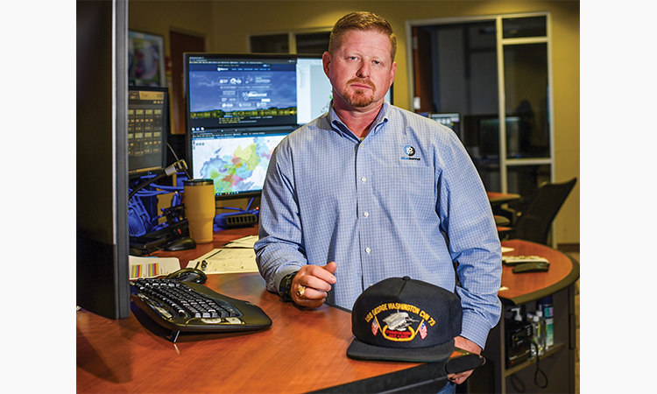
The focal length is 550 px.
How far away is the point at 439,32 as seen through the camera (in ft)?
21.7

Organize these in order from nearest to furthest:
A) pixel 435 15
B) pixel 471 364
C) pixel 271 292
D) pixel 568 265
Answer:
pixel 471 364
pixel 271 292
pixel 568 265
pixel 435 15

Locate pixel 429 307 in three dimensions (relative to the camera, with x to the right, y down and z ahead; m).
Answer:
(0.16, 0.17, 0.86)

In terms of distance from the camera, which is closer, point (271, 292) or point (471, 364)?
point (471, 364)

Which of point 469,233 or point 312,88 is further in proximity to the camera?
point 312,88

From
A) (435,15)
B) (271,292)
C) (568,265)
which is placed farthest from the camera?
(435,15)

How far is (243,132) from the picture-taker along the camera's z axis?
2.38 meters

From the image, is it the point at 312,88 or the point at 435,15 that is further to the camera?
the point at 435,15

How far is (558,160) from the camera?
6.35 metres

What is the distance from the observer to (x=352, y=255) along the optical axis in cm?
148

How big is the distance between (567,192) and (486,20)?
3.65m

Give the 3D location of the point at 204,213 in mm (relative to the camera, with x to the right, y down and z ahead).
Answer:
(-468, 61, 2064)

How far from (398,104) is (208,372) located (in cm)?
637

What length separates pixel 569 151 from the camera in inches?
250

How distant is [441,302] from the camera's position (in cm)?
87

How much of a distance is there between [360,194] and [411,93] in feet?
17.7

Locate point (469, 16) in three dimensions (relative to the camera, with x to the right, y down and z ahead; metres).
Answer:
(1.66, -2.12, 6.41)

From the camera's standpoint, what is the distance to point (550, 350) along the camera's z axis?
2.21 metres

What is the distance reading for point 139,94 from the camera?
6.66 feet

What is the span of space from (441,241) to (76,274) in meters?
0.97

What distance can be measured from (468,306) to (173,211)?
50.3 inches

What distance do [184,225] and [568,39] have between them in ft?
18.4

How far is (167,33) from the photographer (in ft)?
20.8
